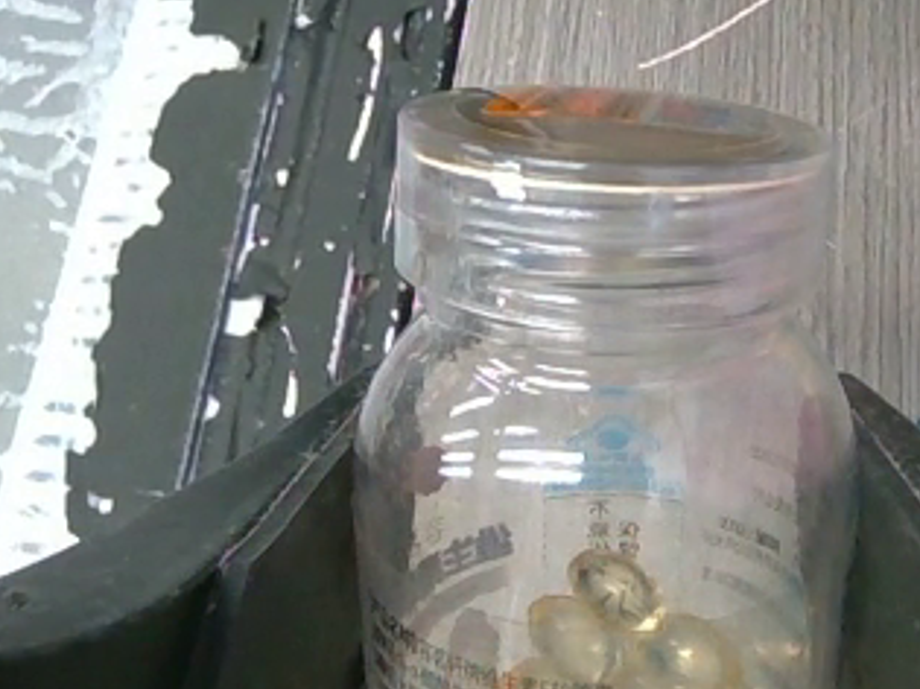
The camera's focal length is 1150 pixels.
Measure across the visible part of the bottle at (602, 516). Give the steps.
True span ≈ 4.7 cm
Endpoints: (354, 516), (854, 516)
Apparent span = 854 - 354 = 500 px
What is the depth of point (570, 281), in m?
0.093
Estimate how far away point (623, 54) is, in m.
0.365
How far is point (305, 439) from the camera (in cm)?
11.5
